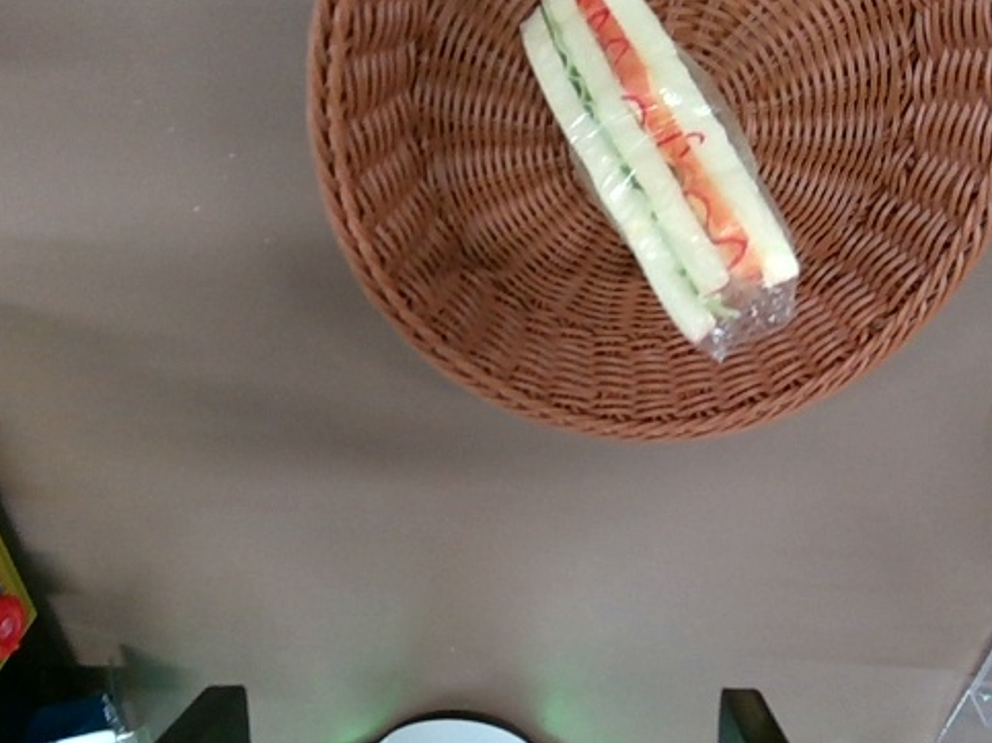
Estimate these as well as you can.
- Give the along-axis distance from the fingertip plane to the basket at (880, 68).
- Approximately 21 centimetres
- Please report the left/right offset of the basket from the gripper.
- 16 centimetres right
